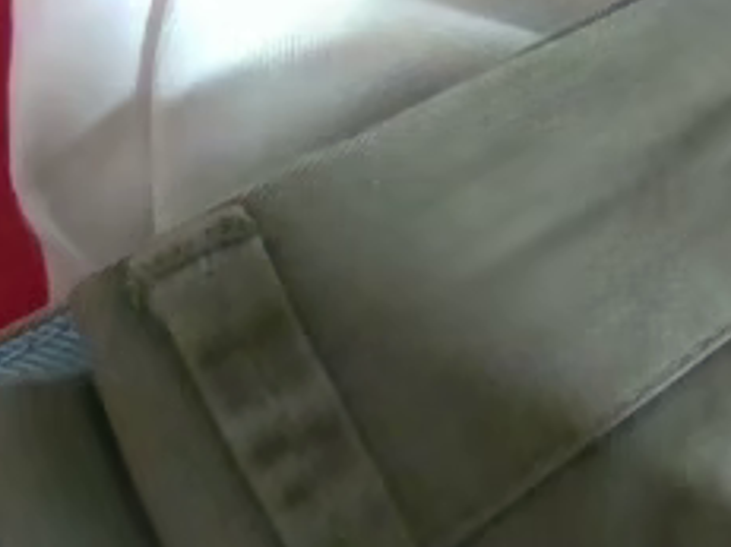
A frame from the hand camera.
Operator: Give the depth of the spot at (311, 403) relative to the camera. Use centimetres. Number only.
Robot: 9.2
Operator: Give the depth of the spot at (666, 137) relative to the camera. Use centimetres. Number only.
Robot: 11.1
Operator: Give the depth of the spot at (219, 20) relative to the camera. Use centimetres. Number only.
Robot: 10.0
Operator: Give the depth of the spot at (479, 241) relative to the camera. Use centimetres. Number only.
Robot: 10.0
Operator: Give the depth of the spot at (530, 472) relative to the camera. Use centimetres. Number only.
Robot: 9.7
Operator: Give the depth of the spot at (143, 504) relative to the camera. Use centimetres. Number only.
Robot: 9.0
